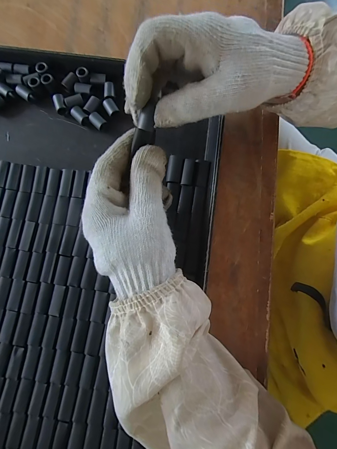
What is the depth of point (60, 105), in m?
0.282
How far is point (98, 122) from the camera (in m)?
0.279
